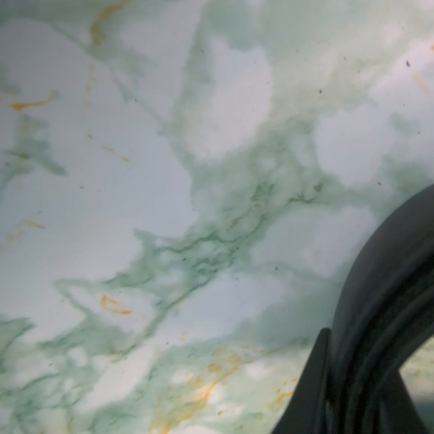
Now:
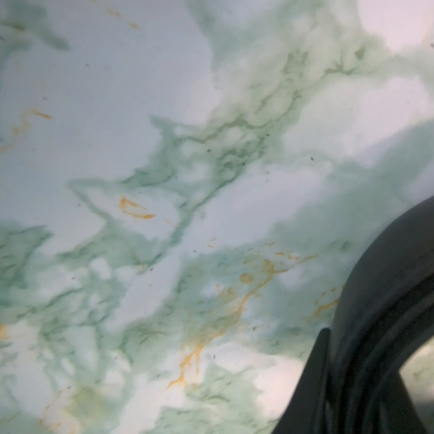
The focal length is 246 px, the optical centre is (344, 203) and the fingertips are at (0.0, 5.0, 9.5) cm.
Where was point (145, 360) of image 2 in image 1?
out of view
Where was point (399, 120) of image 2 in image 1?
[352, 239]
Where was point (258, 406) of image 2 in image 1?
out of view
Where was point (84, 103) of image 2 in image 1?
[75, 217]
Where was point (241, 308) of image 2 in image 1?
[208, 394]
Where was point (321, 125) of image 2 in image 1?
[284, 242]
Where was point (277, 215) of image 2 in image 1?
[244, 314]
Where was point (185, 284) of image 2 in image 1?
[156, 372]
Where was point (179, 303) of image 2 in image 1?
[149, 388]
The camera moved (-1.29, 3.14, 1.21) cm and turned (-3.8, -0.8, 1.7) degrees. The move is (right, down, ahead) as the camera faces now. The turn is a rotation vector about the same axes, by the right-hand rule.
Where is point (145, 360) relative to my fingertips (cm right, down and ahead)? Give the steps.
Same point in image 1: out of view, so can't triangulate
Estimated depth: about 10.4 cm
Right of the camera: about -8.5 cm
Down from the camera: about 6.3 cm
From the fingertips = (right, down, depth) - fingertips = (-8.5, 6.3, 10.4) - (0.0, 5.0, 9.5) = (-8.5, 1.3, 0.9) cm
If I closed now, would that point be between the fingertips? no
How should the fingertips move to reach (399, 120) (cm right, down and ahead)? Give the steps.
Same point in image 1: (352, 239)
Lens distortion: small
Without the rotation = (352, 239) rotated by (3.8, 0.8, -1.7) degrees = (356, 222)
Disparity in y = 222 - 120 = 102 px
Pixels from centre = 222 - 203 = 19 px
Depth = (focal length * move down - pixels from centre * move ahead) / disparity = (246 * 3.14 - 19 * 1.21) / 102 = (772.44 - 22.99) / 102 = 749.45 / 102 = 7.3 cm
Right of the camera: about 1.6 cm
Down from the camera: about -2.3 cm
From the fingertips = (right, down, depth) - fingertips = (1.6, -2.3, 7.3) - (0.0, 5.0, 9.5) = (1.6, -7.3, -2.2) cm
If I closed now, would that point be between the fingertips? no
